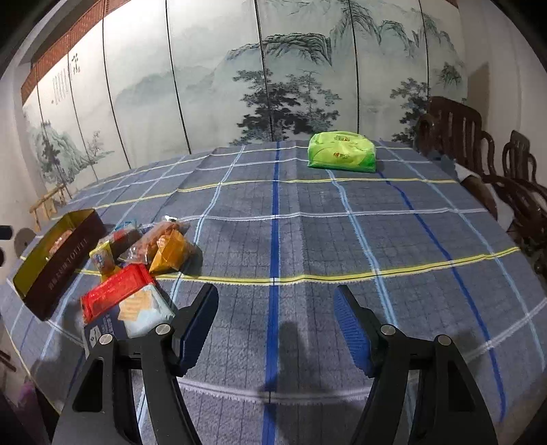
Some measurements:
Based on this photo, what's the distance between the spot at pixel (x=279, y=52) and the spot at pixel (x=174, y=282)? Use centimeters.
Around 108.4 centimeters.
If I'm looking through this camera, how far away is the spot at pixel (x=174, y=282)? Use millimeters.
Around 207 millimeters.
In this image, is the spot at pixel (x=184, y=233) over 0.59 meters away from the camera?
No.
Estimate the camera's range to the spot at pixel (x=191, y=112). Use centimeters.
Around 95.8 centimeters.
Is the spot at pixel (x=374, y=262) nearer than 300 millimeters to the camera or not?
Yes.
